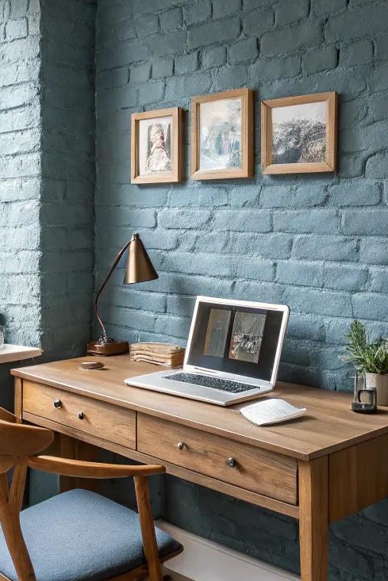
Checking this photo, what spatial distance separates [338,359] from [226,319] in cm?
35

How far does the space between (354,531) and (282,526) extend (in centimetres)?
27

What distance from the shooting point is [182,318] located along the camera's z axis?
269cm

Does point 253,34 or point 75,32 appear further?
point 75,32

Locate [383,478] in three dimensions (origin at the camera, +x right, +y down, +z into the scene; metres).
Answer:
(0.46, 0.46, 1.92)

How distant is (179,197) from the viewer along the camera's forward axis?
267cm

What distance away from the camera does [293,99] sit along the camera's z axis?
2.30 m

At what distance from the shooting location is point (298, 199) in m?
2.33

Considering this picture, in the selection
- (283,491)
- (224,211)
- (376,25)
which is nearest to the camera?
(283,491)

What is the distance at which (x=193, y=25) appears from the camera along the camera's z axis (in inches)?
102

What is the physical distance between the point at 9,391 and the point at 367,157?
1519 millimetres

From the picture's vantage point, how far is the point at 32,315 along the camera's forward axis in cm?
280

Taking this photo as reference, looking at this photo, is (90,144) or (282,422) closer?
(282,422)

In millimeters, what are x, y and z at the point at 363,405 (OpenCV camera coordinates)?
(439, 297, 2013)

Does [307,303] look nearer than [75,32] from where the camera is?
Yes

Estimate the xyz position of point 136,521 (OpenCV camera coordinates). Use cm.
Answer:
(-15, 60, 198)

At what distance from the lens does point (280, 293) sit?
2.40 metres

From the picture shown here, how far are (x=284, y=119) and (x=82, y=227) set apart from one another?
97 cm

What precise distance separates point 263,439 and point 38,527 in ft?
2.13

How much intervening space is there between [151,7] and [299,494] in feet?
6.05

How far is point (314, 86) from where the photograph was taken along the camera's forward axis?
227cm

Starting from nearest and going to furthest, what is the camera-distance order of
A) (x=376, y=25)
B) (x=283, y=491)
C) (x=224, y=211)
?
(x=283, y=491)
(x=376, y=25)
(x=224, y=211)

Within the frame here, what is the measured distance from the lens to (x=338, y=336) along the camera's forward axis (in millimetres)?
2277
